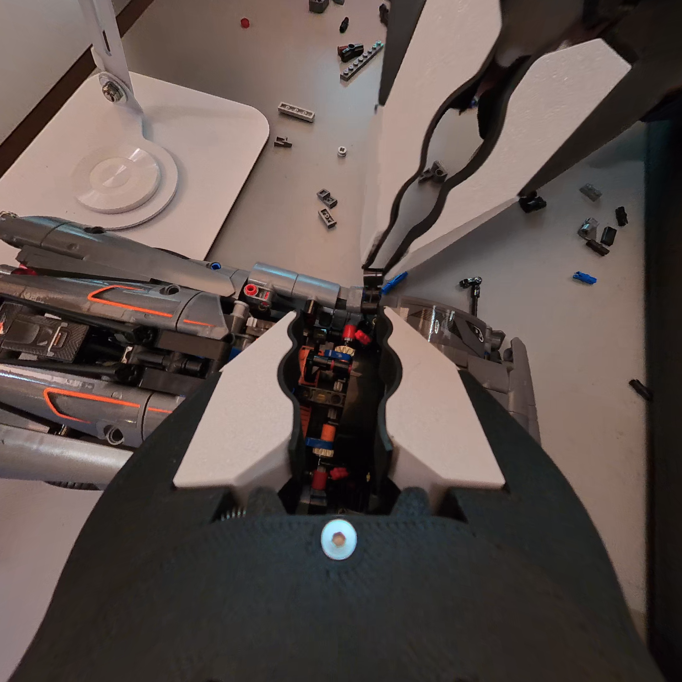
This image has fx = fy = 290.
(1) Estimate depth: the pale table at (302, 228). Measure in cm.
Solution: about 22.3 cm
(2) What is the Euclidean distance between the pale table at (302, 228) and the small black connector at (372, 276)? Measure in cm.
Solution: about 10.4 cm
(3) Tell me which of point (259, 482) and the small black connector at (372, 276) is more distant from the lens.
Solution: the small black connector at (372, 276)
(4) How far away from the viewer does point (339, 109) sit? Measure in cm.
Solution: about 26.1 cm
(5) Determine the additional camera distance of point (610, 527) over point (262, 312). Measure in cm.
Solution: about 2.5 cm
